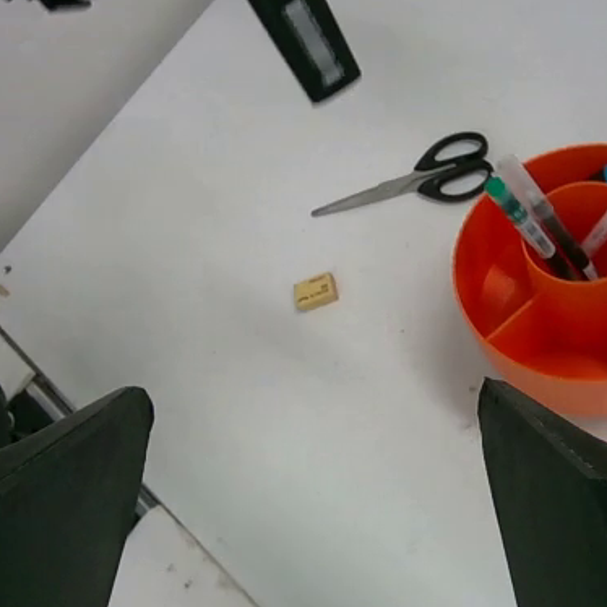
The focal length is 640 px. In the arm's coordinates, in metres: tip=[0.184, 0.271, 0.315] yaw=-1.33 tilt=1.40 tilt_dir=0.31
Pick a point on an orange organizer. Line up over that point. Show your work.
Orange organizer: pixel (604, 346)
Where the gripper would land: (510, 566)
Gap right in the picture ~ 0.078 m
Gap up in the picture ~ 0.112 m
Picture right, in the arm's axes = (cos(yaw), sin(yaw)) = (cos(-1.33), sin(-1.33)) = (0.238, -0.971)
Picture up, in the arm's axes = (-sin(yaw), cos(yaw)) = (0.971, 0.238)
Move = gap right * picture right + gap up * picture up = 0.078 * (0.238, -0.971) + 0.112 * (0.971, 0.238) = (0.127, -0.049) m
Target = tip + move = (0.184, 0.271) + (0.127, -0.049) = (0.311, 0.222) m
Distance to move = sqrt(0.127**2 + (-0.049)**2) = 0.136 m
Lined up before the move (within 0.02 m)? 0.136 >= 0.02, so no
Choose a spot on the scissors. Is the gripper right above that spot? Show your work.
Scissors: pixel (435, 171)
Where the gripper would land: (510, 566)
Gap right in the picture ~ -0.016 m
Gap up in the picture ~ 0.301 m
Picture right, in the arm's axes = (cos(yaw), sin(yaw)) = (cos(-1.33), sin(-1.33)) = (0.238, -0.971)
Picture up, in the arm's axes = (-sin(yaw), cos(yaw)) = (0.971, 0.238)
Move = gap right * picture right + gap up * picture up = -0.016 * (0.238, -0.971) + 0.301 * (0.971, 0.238) = (0.288, 0.087) m
Target = tip + move = (0.184, 0.271) + (0.288, 0.087) = (0.472, 0.358) m
Distance to move = sqrt(0.288**2 + 0.087**2) = 0.301 m
Lined up (within 0.02 m)? 0.301 >= 0.02, so no
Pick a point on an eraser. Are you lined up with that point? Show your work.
Eraser: pixel (317, 292)
Where the gripper would land: (510, 566)
Gap right in the picture ~ -0.120 m
Gap up in the picture ~ 0.211 m
Picture right, in the arm's axes = (cos(yaw), sin(yaw)) = (cos(-1.33), sin(-1.33)) = (0.238, -0.971)
Picture up, in the arm's axes = (-sin(yaw), cos(yaw)) = (0.971, 0.238)
Move = gap right * picture right + gap up * picture up = -0.120 * (0.238, -0.971) + 0.211 * (0.971, 0.238) = (0.176, 0.167) m
Target = tip + move = (0.184, 0.271) + (0.176, 0.167) = (0.360, 0.438) m
Distance to move = sqrt(0.176**2 + 0.167**2) = 0.243 m
Lined up (within 0.02 m)? 0.243 >= 0.02, so no
